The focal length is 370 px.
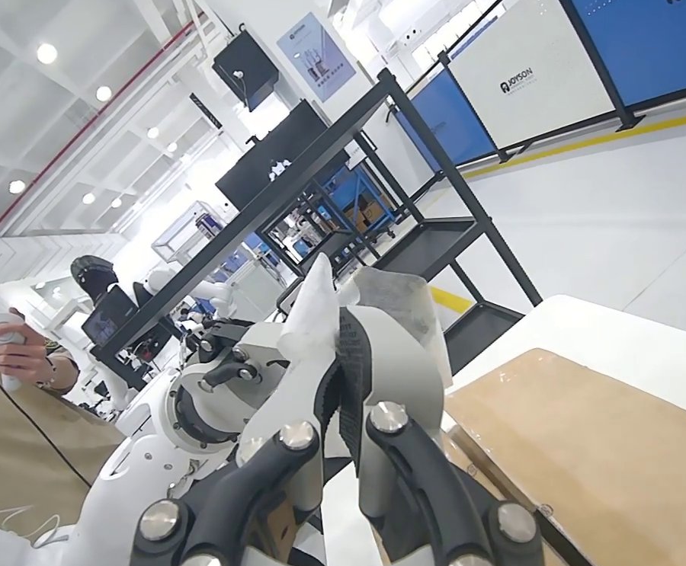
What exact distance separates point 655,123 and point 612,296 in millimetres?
1544

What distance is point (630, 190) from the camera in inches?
71.01

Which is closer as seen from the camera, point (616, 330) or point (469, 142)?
point (616, 330)

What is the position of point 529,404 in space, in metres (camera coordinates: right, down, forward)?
(0.163, 0.111, 0.315)

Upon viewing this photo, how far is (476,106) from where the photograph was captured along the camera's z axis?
10.915 ft

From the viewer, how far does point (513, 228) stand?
233.4cm

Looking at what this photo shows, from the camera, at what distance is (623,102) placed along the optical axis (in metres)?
2.28

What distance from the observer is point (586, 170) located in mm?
2283

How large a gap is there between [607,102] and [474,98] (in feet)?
3.80

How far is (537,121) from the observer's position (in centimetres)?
289.9

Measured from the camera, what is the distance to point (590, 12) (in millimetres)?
2089

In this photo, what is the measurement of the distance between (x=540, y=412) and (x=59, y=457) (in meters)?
0.85

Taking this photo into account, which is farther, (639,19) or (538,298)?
(639,19)

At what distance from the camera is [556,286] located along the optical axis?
62.63 inches

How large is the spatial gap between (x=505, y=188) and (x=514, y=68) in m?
0.86

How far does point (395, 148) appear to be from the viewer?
13.478 feet

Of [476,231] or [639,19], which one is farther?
[639,19]

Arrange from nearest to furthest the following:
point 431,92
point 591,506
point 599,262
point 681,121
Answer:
point 591,506
point 599,262
point 681,121
point 431,92

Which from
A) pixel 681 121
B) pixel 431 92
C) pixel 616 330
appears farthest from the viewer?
pixel 431 92

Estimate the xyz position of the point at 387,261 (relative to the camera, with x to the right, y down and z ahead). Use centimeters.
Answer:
(12.0, -4.4, 109.5)

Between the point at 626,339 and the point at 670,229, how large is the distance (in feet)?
4.25

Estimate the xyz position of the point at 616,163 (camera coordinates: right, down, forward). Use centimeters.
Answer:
(154.7, -67.2, 209.5)

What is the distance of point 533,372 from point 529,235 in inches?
79.14
